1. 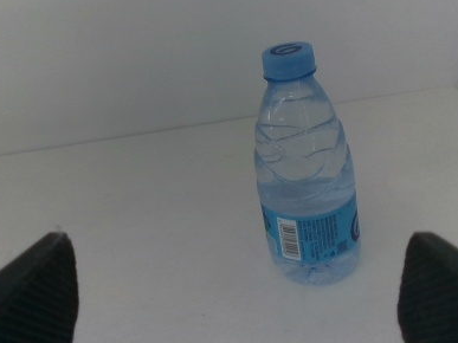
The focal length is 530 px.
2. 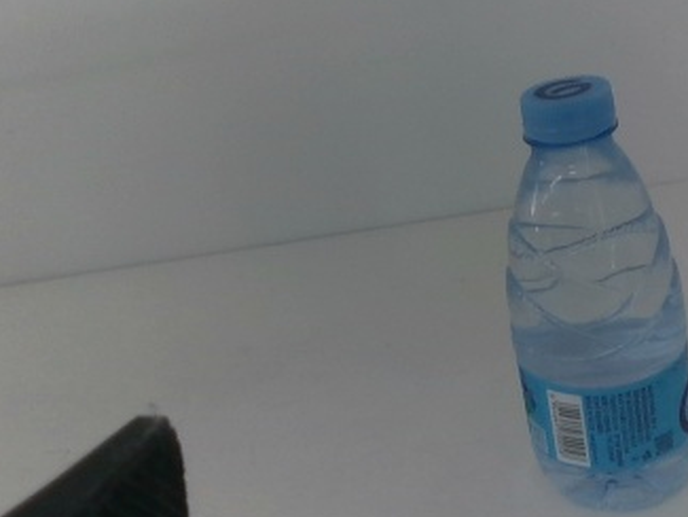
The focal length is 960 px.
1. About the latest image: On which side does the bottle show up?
right
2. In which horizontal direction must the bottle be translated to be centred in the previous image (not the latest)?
left
